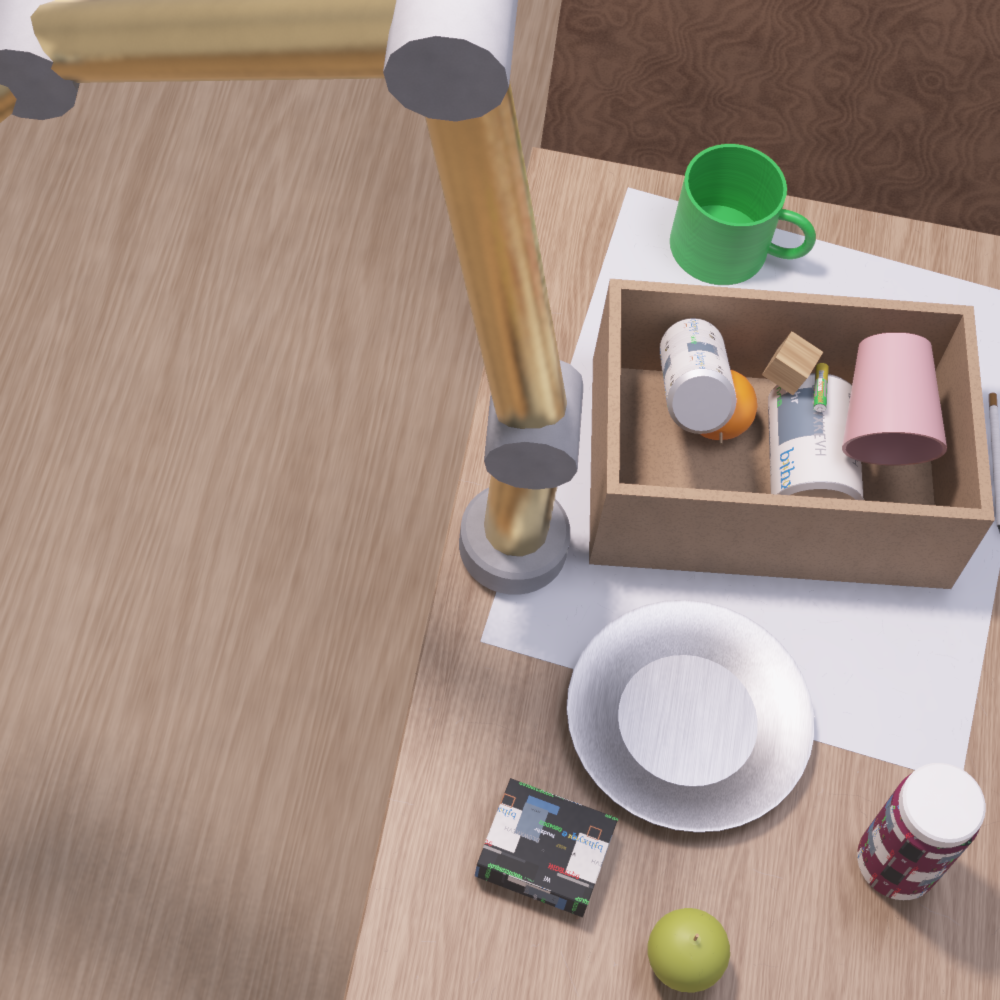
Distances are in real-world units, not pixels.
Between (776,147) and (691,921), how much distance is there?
3.526ft

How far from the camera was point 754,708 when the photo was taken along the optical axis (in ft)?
5.00

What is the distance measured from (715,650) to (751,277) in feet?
1.23

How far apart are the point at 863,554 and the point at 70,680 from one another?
4.190ft

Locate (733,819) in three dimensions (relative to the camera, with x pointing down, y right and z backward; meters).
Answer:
(0.242, 0.177, -1.463)

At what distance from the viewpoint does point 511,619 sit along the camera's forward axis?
1550 millimetres

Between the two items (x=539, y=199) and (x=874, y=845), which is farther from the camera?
(x=539, y=199)

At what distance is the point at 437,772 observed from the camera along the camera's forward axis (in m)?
1.48

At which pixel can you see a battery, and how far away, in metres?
[821,387], 1.572 metres

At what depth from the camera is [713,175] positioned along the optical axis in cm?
172.1

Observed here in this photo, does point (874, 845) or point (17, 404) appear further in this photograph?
point (17, 404)

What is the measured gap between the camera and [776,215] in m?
1.66

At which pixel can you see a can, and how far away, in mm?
(697, 376), 1471 mm

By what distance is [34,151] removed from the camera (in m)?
2.89

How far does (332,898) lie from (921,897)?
3.501 ft

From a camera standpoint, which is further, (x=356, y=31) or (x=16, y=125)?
(x=16, y=125)

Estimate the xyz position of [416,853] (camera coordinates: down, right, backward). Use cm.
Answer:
(26.5, -6.3, -145.2)

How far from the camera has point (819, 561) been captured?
155.9cm

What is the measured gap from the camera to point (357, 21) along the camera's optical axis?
1.06 meters
